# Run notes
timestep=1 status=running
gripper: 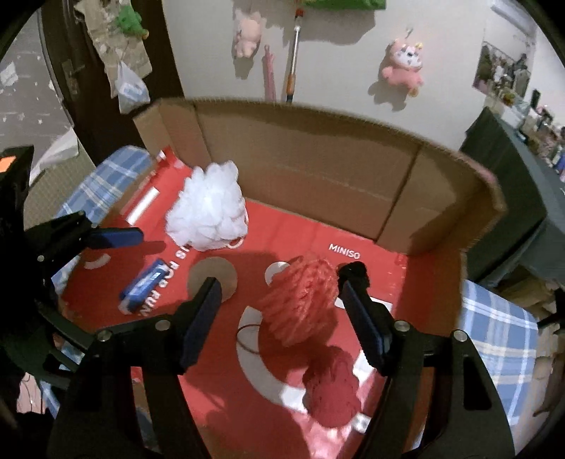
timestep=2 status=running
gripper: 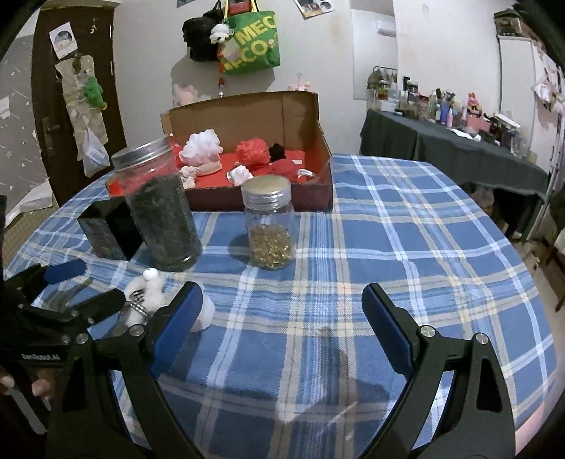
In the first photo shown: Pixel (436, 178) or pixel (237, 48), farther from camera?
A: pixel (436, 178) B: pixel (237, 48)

B: pixel (237, 48)

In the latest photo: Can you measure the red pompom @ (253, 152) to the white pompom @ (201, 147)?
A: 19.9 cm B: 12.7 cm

B: 12.7 cm

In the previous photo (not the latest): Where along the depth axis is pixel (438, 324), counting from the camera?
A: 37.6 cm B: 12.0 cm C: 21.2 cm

B: 12.0 cm

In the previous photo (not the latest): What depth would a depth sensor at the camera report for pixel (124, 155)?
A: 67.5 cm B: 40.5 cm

B: 40.5 cm

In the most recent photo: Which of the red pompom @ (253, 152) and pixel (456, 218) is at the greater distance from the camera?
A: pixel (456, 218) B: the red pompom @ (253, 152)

B: the red pompom @ (253, 152)

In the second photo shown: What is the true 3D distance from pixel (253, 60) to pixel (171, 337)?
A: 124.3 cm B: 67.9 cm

A: 124.3 cm

